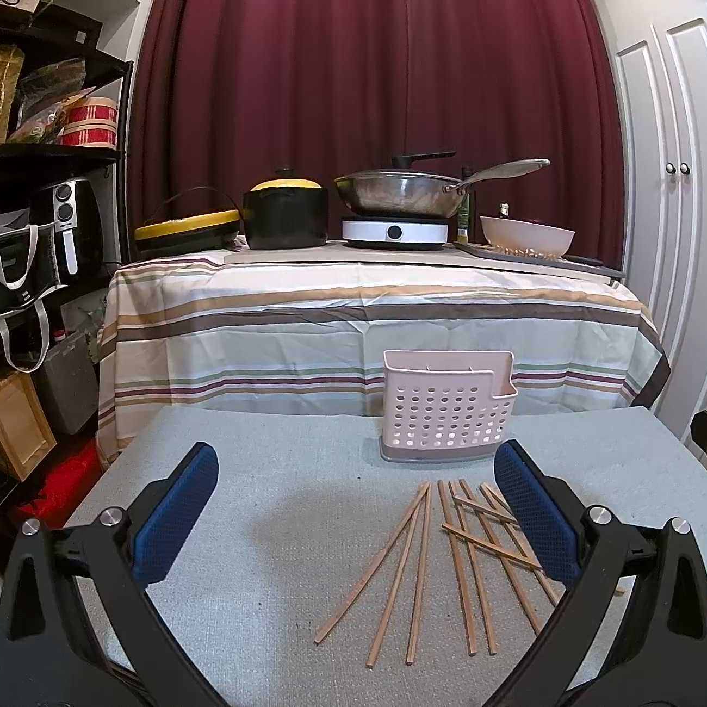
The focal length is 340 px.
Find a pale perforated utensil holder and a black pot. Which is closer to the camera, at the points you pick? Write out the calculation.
Pale perforated utensil holder: at (448, 403), depth ≈ 41.3 cm
Black pot: at (285, 212), depth ≈ 69.6 cm
Depths: 41.3 < 69.6
Closer to the camera: pale perforated utensil holder
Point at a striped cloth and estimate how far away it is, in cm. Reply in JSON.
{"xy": [194, 330], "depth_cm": 61.9}
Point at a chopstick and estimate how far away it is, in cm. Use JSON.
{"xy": [470, 548], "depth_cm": 30.6}
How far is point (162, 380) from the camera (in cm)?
66.9
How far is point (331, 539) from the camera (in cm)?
32.7
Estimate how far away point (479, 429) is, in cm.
43.5
